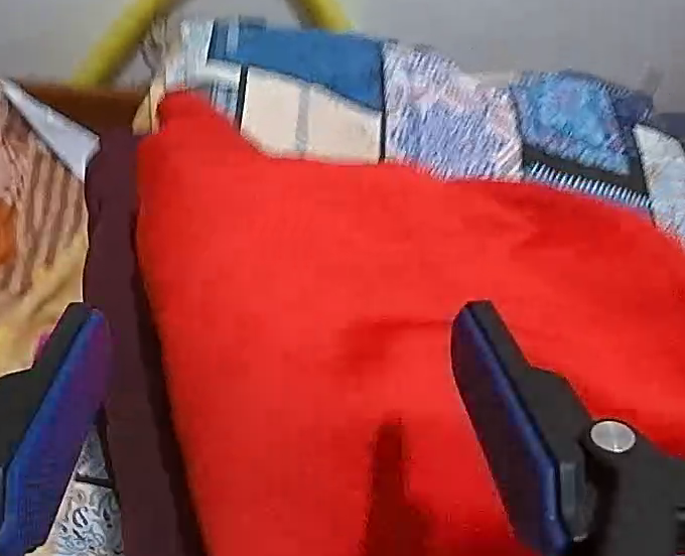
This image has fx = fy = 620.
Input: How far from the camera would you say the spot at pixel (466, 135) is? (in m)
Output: 0.630 meters
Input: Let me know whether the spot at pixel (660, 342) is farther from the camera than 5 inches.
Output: Yes
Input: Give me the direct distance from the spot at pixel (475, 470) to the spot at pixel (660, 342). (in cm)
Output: 10.4 centimeters
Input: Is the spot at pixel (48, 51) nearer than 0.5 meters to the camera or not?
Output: No
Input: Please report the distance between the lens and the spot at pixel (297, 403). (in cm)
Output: 15.7 centimeters
